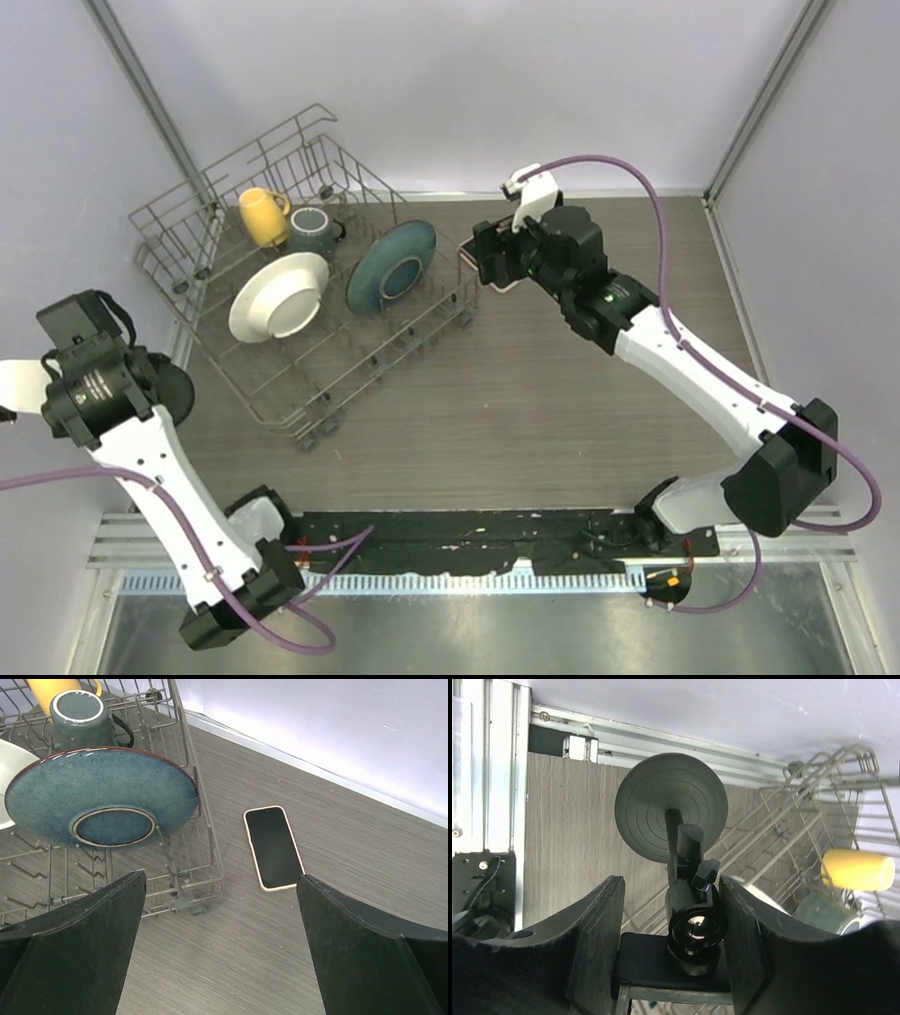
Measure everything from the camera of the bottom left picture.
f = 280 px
The straight-line distance between the phone at pixel (273,847) and the teal plate at pixel (105,791) is 28.6 cm.
In the real scene, the spot at (208,993) and the table at pixel (350,868) are separated by 29.9 cm, point to point.
The teal plate at pixel (105,791) has a depth from the camera of 27.1 cm.
Measured from the camera, the phone at pixel (273,847) is 46.7 cm away.
In camera coordinates, the table at pixel (350,868) has a depth of 46.0 cm.
